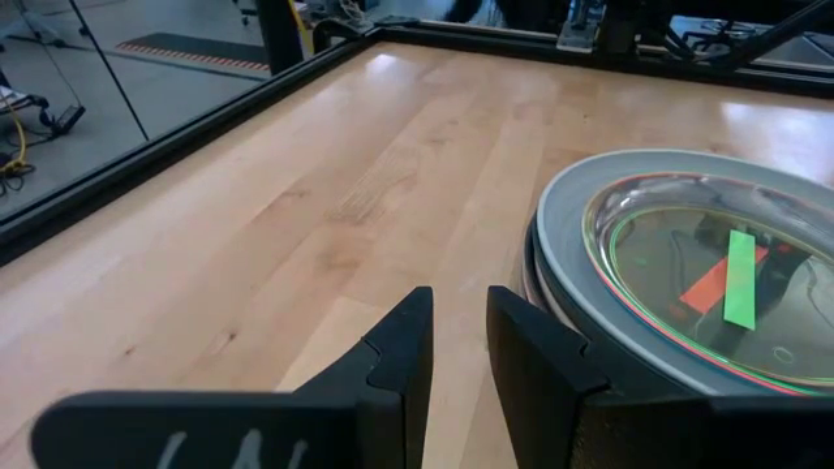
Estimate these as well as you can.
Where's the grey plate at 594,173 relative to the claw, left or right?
The answer is right.
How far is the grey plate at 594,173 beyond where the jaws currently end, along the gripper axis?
Roughly 6.5 in ahead of the tips.
